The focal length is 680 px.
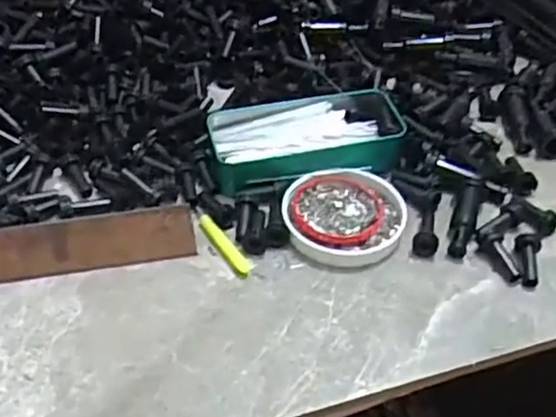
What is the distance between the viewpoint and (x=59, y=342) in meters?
0.435

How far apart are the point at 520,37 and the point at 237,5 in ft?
0.965

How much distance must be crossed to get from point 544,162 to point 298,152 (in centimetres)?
21.4

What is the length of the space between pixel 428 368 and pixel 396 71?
32.9 cm

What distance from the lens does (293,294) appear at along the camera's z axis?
18.42 inches

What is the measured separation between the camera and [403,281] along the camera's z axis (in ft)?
1.564

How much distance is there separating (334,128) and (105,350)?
26.1 cm

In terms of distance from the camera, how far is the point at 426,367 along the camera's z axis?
429 mm

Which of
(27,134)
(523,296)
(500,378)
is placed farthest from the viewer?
(500,378)

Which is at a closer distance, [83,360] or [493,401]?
[83,360]

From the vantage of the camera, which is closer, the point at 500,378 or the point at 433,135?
the point at 433,135

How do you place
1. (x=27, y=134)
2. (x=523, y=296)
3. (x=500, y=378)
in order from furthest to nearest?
(x=500, y=378) → (x=27, y=134) → (x=523, y=296)

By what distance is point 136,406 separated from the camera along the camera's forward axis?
1.310ft

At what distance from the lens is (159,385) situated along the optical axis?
41.2 centimetres

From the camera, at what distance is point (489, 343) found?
1.423 ft

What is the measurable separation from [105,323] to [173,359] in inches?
2.14

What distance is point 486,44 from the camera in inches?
27.61

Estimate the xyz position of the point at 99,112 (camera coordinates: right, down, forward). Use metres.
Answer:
(-0.156, -0.084, 0.590)

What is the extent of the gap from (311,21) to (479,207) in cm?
27.5

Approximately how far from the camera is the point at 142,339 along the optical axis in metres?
0.437

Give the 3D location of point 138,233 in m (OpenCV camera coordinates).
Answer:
(-0.099, 0.018, 0.482)

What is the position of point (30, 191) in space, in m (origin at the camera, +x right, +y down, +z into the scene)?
(-0.195, -0.013, 0.532)

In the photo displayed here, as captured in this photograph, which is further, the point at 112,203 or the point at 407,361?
the point at 112,203
